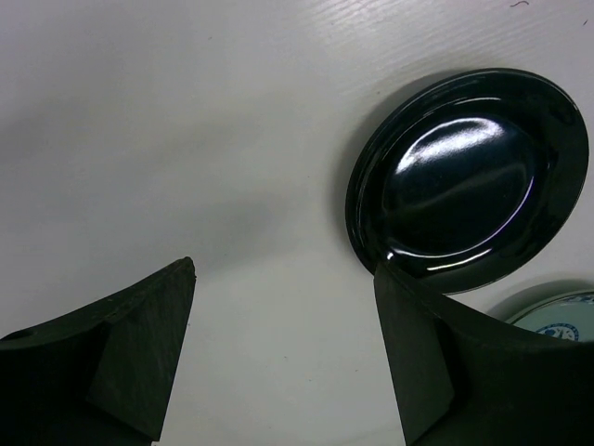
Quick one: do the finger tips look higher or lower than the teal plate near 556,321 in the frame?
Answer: Higher.
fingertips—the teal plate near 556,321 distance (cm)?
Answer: About 27.8 cm.
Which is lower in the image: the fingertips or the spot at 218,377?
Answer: The spot at 218,377.
